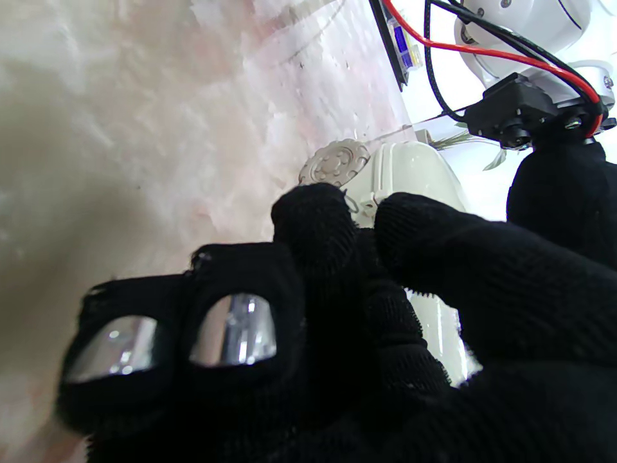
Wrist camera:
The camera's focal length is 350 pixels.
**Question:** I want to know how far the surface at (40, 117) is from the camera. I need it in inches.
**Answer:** 4.8 in.

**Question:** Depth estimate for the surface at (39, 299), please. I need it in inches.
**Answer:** 4.3 in.

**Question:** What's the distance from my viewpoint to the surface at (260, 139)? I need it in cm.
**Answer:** 25.1 cm.

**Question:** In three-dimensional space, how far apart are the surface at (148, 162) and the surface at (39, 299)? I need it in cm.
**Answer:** 7.2 cm.

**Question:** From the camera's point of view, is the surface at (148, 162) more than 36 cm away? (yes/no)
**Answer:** No.

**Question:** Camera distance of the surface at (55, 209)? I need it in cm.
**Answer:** 11.9 cm.

